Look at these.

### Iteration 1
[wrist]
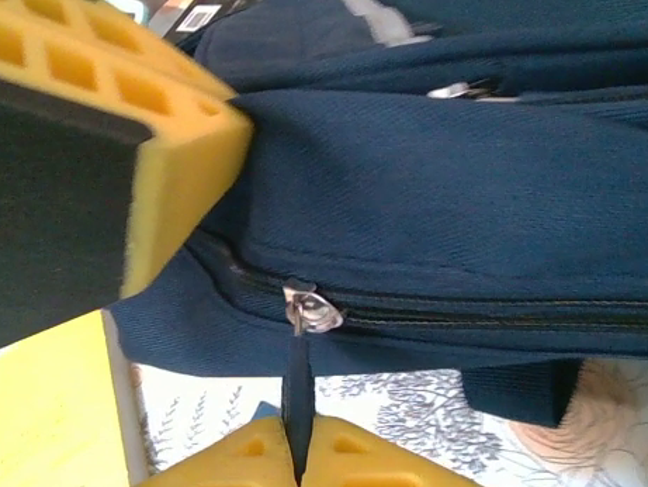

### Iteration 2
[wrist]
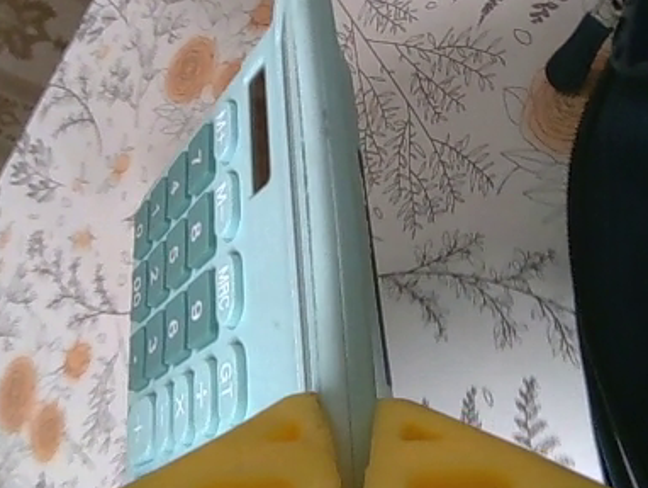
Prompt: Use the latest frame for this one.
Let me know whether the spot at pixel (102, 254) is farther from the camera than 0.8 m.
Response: No

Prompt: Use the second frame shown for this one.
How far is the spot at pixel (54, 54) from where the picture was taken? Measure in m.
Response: It's 0.521 m away.

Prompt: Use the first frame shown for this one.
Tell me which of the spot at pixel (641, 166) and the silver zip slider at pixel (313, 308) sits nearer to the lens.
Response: The closer one is the spot at pixel (641, 166).

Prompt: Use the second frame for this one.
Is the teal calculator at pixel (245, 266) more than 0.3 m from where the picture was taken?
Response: No

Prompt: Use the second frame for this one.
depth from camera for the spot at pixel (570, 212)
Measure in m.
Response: Estimated at 0.160 m.

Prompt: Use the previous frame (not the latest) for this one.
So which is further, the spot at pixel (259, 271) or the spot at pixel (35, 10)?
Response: The spot at pixel (259, 271) is further away.

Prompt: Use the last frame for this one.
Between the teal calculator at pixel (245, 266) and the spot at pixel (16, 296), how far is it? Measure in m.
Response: 0.306 m or so.

